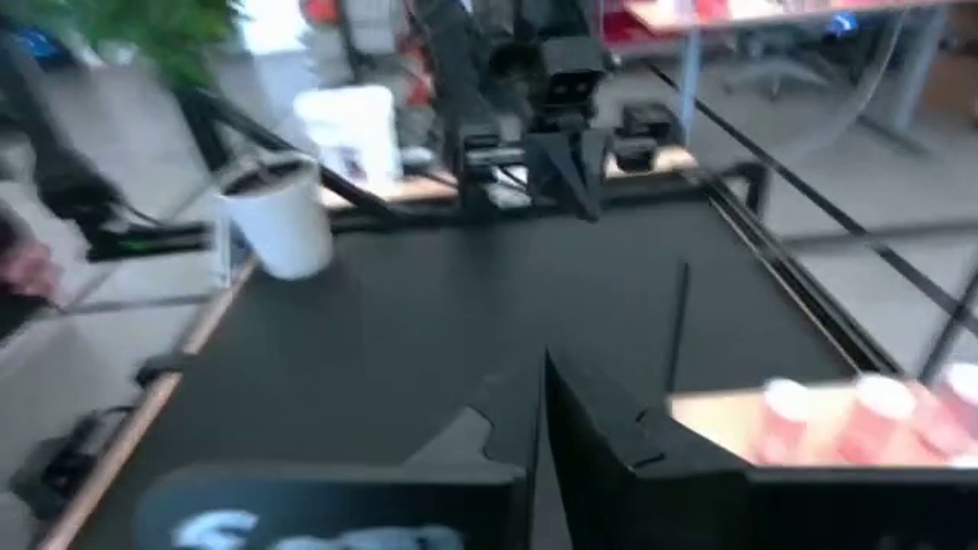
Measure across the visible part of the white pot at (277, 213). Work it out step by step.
Real size ≈ 17.1 cm
Edge pixels: (264, 158), (288, 278)
Size in the image = sqrt((288 - 264)^2 + (278 - 158)^2) = 122 px
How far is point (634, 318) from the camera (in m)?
0.550
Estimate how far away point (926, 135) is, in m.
2.650
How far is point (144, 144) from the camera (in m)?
3.828
